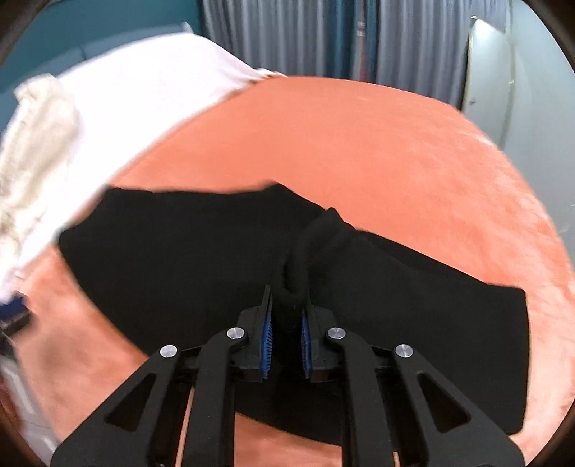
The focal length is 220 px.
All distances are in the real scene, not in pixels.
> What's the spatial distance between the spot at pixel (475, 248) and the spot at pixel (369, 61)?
167.7 centimeters.
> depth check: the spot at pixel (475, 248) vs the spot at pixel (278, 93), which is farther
The spot at pixel (278, 93).
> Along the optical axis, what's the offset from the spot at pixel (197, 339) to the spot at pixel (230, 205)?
8.3 centimeters.
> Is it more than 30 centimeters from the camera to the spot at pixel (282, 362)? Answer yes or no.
No.
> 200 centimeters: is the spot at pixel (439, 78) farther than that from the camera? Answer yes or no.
No.
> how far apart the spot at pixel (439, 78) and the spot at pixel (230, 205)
186.2 centimeters.
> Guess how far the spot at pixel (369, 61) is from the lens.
118.0 centimeters.
